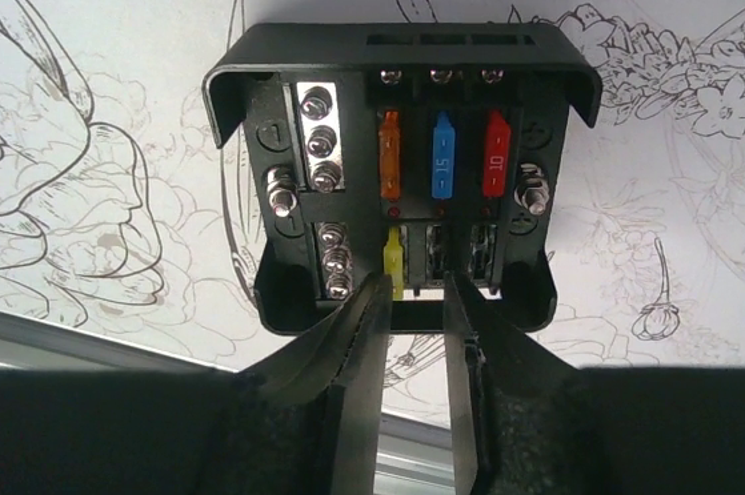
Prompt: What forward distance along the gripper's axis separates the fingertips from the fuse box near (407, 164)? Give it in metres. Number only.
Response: 0.016

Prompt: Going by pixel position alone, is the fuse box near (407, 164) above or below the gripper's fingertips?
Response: Above

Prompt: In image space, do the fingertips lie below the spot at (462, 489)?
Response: No

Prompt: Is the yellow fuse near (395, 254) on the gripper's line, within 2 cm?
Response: Yes

